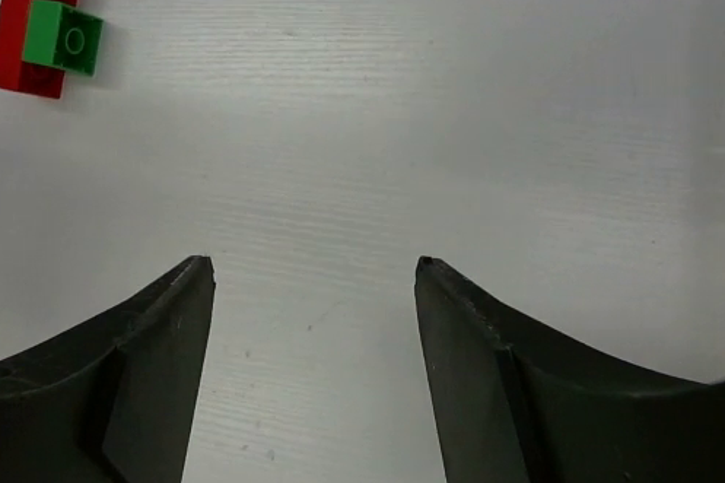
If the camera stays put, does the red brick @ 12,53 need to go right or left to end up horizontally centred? Right.
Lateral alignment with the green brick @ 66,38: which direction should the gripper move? Left.
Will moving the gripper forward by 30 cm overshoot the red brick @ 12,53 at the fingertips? Yes.
